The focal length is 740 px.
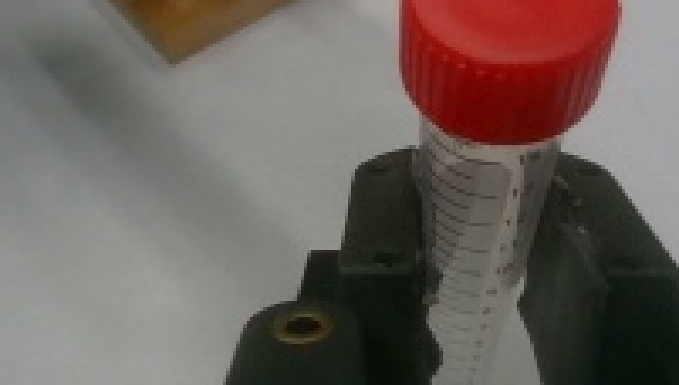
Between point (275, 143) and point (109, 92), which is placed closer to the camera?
point (275, 143)

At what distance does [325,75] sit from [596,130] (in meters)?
0.105

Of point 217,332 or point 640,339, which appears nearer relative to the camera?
point 640,339

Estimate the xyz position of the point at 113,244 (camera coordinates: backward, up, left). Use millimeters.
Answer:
(-249, -17, 73)

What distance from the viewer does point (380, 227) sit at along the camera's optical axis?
0.271 feet

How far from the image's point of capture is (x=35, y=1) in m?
0.326

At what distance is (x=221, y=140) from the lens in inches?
10.73

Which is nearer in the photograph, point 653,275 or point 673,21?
point 653,275

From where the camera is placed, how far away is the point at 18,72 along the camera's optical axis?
0.985 feet

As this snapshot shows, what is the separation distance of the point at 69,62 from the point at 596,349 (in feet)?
0.894

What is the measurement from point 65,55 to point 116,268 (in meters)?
0.108

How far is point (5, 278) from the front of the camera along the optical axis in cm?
24.4

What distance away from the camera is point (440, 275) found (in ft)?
0.303

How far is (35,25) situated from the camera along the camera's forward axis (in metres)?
0.317

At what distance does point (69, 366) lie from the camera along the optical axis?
0.225 meters

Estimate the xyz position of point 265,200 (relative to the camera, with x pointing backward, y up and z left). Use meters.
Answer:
(-0.255, -0.003, 0.025)

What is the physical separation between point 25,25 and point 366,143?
0.520 feet
